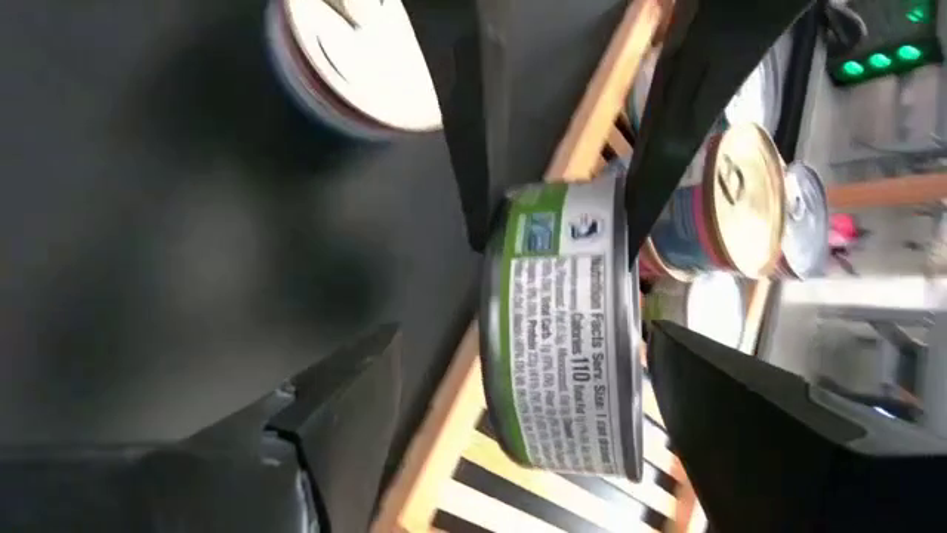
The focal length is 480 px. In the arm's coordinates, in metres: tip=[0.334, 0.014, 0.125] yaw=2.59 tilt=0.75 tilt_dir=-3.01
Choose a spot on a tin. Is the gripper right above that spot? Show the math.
Tin: pixel (560, 301)
Spot straight below the gripper: (517, 347)
Error right in the image ≈ 0.005 m
Error up in the image ≈ 0.010 m
Image right, in the arm's axes = (cos(yaw), sin(yaw)) = (cos(2.59), sin(2.59)) = (-0.852, 0.524)
Image up, in the arm's axes = (-sin(yaw), cos(yaw)) = (-0.524, -0.852)
Move = error right * image right + error up * image up = 0.005 * (-0.852, 0.524) + 0.010 * (-0.524, -0.852) = (-0.010, -0.006) m
Goal = tip + move = (0.334, 0.014) + (-0.010, -0.006) = (0.324, 0.008) m
Distance to move = sqrt((-0.010)^2 + (-0.006)^2) = 0.012 m
Lined up (within 0.02 m)? 0.012 < 0.02, so yes
